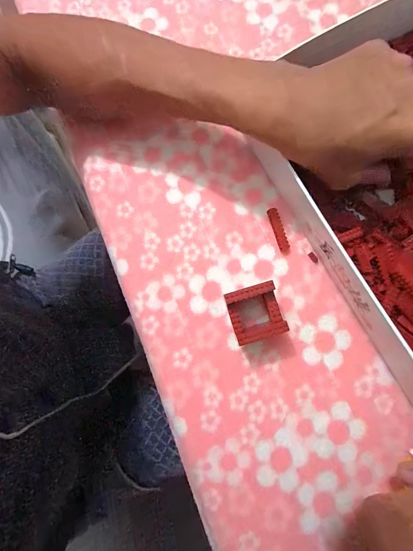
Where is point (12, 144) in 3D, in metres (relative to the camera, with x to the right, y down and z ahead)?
(-0.356, -0.244, 0.521)

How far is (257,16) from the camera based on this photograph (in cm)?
29.8

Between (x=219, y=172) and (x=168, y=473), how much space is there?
15.59 inches

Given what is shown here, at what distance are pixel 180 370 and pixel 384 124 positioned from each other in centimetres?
23.7

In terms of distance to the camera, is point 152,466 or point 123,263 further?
point 152,466

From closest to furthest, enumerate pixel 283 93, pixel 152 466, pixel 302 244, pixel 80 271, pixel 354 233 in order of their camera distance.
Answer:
pixel 283 93 < pixel 354 233 < pixel 302 244 < pixel 152 466 < pixel 80 271

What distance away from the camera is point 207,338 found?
10.41 inches

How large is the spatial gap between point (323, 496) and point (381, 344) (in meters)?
0.130

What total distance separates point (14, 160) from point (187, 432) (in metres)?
0.568

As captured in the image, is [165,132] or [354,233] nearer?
[354,233]

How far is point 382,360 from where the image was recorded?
10.31 inches

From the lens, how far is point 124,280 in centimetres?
27.3

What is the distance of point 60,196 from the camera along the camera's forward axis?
60.6cm

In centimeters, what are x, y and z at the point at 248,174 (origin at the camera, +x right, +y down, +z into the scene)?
(4.1, -10.0, 28.0)

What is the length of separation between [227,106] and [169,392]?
9.12 inches

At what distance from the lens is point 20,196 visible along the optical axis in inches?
22.87

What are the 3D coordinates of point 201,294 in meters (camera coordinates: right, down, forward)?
(-0.005, 0.015, 0.269)

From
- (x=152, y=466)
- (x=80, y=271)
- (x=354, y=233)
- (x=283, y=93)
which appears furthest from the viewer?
(x=80, y=271)

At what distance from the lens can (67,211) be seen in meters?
0.623

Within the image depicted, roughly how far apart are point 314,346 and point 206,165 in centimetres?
19.5

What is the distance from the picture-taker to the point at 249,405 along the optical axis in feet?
0.851

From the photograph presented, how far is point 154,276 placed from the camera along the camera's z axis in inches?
10.67

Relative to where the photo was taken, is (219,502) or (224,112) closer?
(224,112)
